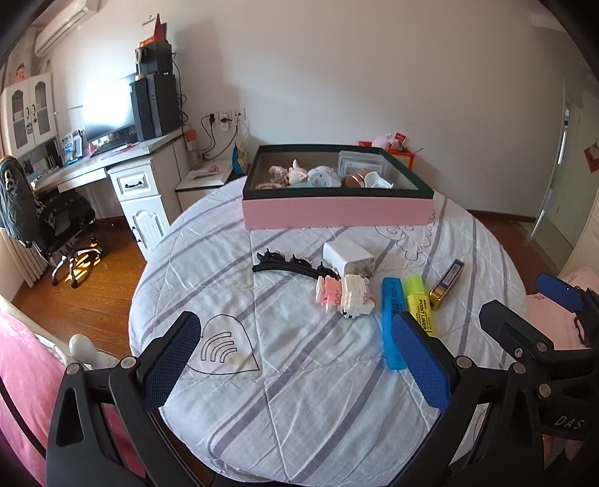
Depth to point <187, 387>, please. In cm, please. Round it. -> about 15 cm
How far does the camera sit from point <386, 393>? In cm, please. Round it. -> about 14 cm
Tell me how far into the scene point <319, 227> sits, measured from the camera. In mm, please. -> about 325 mm
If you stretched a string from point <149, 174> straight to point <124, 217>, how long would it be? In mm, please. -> about 1146 mm
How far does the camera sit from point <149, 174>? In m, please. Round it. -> about 0.91 m
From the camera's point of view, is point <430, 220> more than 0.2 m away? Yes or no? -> yes
